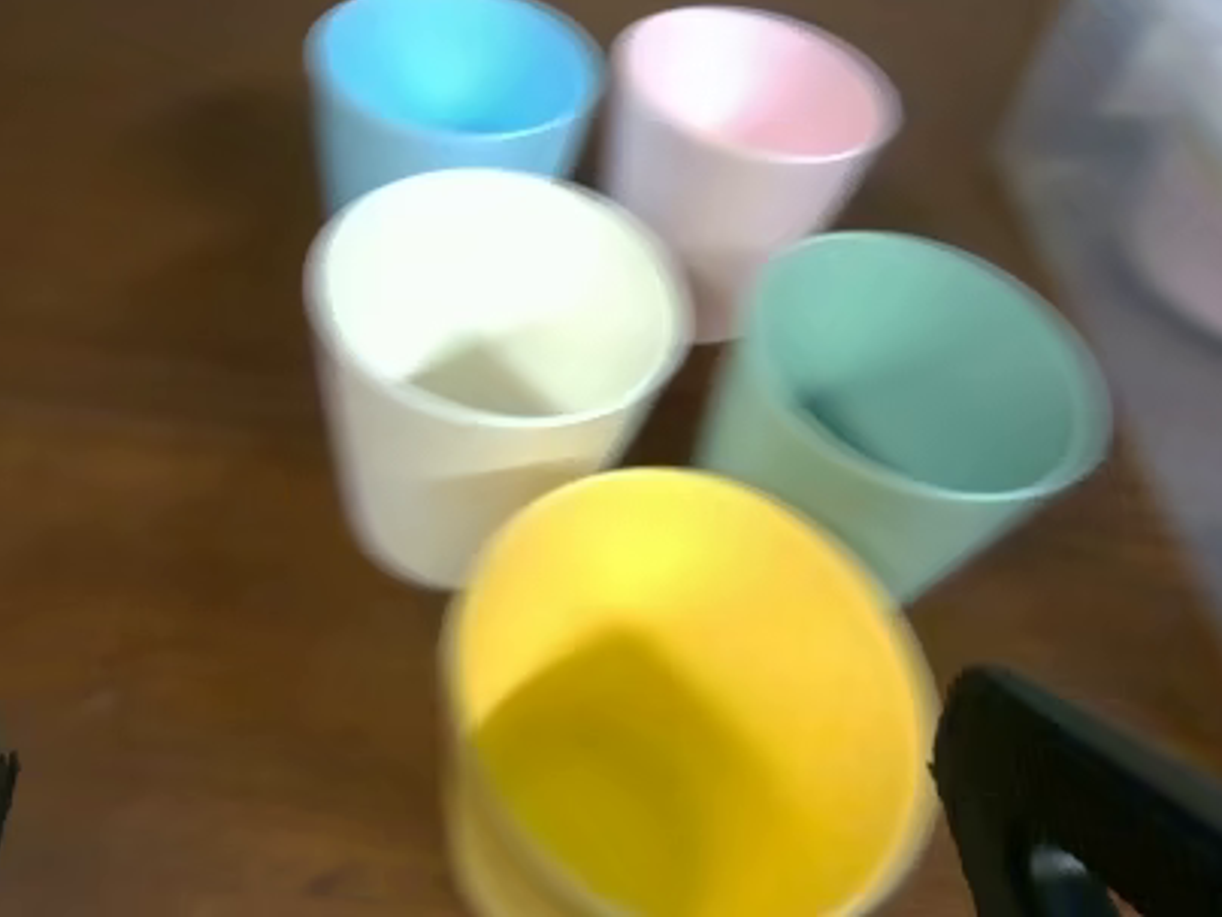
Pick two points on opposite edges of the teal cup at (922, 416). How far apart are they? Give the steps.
Actual size ≈ 7.1 cm
Edge pixels: (747, 295), (1045, 502)
Size in the image = √((1045 - 747)² + (502 - 295)²) = 363 px
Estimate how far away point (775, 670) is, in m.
0.19
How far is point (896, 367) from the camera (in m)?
0.25
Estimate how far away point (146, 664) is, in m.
0.23
